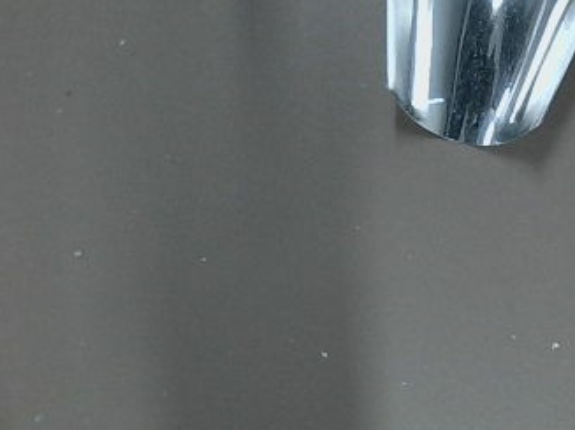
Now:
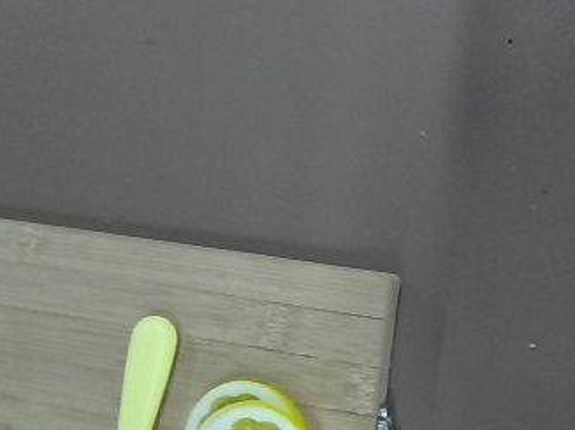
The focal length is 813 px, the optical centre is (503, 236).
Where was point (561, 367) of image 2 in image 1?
[112, 269]
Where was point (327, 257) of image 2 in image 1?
out of view
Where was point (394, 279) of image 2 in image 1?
out of view
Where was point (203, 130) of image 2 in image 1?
out of view
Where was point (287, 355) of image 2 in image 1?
out of view
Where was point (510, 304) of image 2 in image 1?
[49, 213]
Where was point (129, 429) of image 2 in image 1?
out of view
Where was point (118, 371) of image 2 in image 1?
out of view
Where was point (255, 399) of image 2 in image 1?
out of view
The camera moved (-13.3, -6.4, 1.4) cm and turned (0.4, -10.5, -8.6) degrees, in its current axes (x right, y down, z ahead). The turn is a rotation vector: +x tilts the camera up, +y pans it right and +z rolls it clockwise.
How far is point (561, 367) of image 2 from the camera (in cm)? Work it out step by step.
In image 1: (112, 269)
Lens distortion: small
Without the rotation = (112, 269) rotated by (-0.4, 10.5, 8.6) degrees = (281, 228)
Shift in x = 281 - 561 = -280 px
Pixels from centre = 281 - 503 = -222 px
Depth = (focal length * move right - pixels from centre * move ahead) / shift = (813 * (-13.3) - (-222) * 1.4) / (-280) = (-10812.9 - (-310.8)) / (-280) = -10502.1 / (-280) = 37.5 cm
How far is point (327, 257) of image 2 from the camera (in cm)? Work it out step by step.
In image 1: out of view, so can't triangulate
Depth by eye ≈ 39.3 cm
